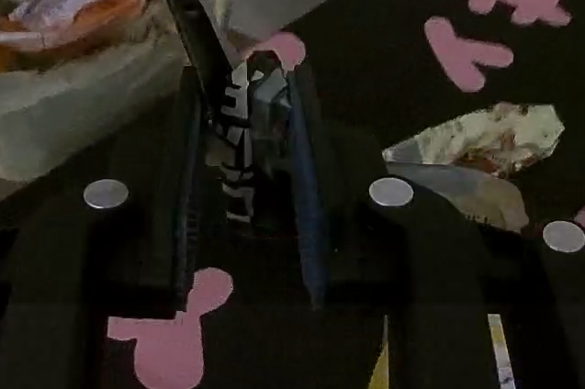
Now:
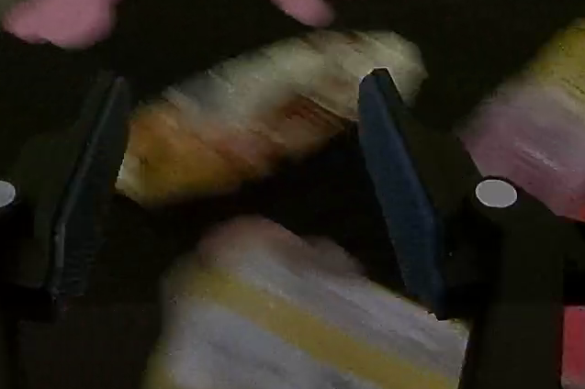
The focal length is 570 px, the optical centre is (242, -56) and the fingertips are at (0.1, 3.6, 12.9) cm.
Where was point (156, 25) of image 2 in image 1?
[353, 94]
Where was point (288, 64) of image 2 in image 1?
[476, 132]
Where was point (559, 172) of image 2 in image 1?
out of view
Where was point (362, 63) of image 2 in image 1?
[528, 130]
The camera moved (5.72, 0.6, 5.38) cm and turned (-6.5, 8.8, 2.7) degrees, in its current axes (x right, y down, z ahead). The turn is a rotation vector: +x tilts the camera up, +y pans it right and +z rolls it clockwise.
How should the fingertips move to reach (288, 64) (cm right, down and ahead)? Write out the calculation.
Same point in image 1: (476, 132)
Lens distortion: too large to triangulate
Depth by eye ≈ 24.3 cm
Right of the camera = (x - centre x) · depth / focal length = (288 - 242) · 24.3 / 570 = 2.0 cm
Down from the camera = (y - centre y) · depth / focal length = (64 - (-56)) · 24.3 / 570 = 5.1 cm
Offset = (right, down, depth) - fingertips = (2.0, 5.1, 24.3) - (0.1, 3.6, 12.9) = (1.9, 1.5, 11.4) cm
Between the fingers? no
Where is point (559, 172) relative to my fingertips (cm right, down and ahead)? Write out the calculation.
Same point in image 1: out of view, so can't triangulate
Depth by eye ≈ 18.6 cm
Right of the camera ≈ 12.5 cm
Down from the camera ≈ 9.0 cm
Offset = (right, down, depth) - fingertips = (12.5, 9.0, 18.6) - (0.1, 3.6, 12.9) = (12.4, 5.4, 5.7) cm
Between the fingers? no
